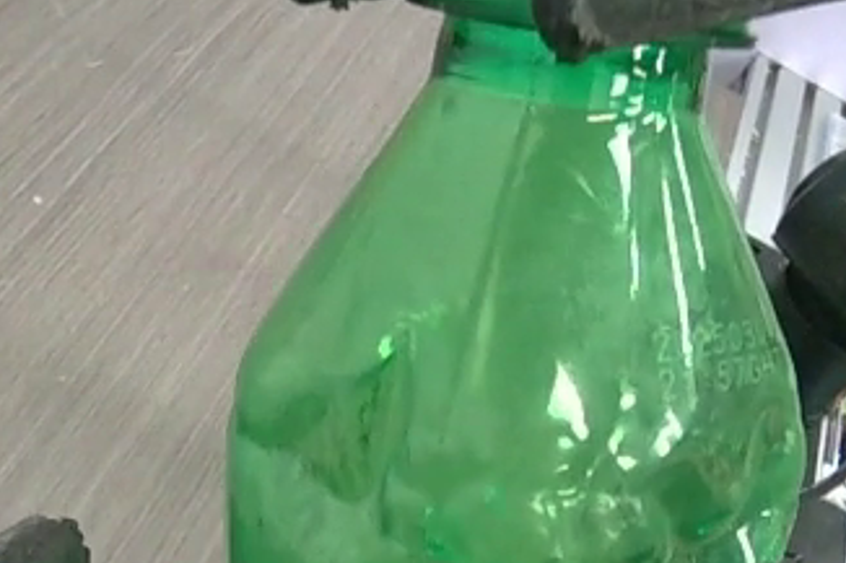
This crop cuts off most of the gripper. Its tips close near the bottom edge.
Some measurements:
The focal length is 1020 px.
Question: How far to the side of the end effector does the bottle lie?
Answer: 1.3 cm to the right

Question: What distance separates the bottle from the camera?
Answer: 8.6 cm

